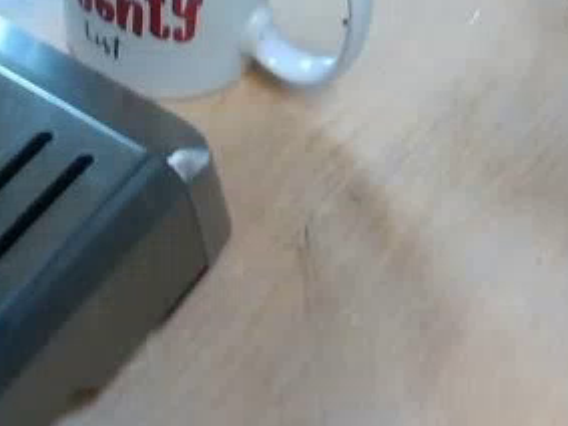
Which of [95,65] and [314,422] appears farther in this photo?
[95,65]

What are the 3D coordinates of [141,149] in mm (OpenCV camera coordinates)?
(-43, -19, 369)

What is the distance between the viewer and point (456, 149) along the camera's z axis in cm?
46.1

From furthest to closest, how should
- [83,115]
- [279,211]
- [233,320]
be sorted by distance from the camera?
[279,211] > [233,320] > [83,115]

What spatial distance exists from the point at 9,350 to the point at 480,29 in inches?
10.28

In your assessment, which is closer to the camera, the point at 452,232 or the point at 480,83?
the point at 452,232

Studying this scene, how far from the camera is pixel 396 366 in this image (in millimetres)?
401

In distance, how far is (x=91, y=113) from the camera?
0.377 meters

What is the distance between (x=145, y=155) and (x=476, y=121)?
157mm

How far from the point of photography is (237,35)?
445 millimetres

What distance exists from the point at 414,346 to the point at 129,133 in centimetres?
11.8

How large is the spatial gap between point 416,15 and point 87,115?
182 mm

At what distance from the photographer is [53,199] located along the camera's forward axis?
1.164ft

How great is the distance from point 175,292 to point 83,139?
57 mm

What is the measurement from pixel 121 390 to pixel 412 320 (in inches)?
3.94

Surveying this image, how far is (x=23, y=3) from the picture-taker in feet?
1.588

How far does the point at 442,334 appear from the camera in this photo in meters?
0.410

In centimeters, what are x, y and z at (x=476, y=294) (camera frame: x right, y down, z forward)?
(6.6, 2.8, 42.2)

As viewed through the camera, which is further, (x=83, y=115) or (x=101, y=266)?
(x=83, y=115)

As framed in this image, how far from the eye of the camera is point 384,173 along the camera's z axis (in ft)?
1.476

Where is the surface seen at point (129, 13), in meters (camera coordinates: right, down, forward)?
(-0.054, -0.071, 0.424)

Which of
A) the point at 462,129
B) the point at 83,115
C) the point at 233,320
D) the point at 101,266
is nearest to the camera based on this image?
the point at 101,266

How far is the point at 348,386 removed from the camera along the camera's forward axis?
394 mm
